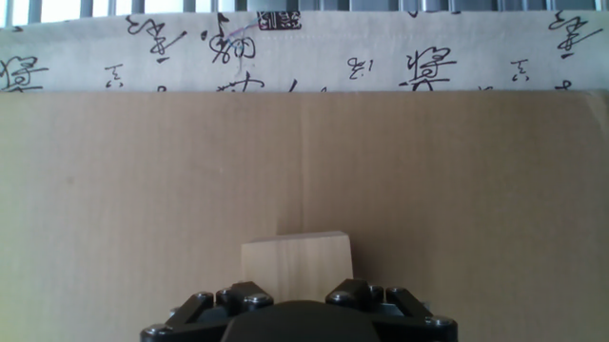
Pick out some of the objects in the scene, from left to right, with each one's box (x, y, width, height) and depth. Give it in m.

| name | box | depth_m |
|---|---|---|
| white calligraphy paper | [0, 11, 609, 81] | 0.324 |
| wooden block | [242, 232, 111, 71] | 0.190 |

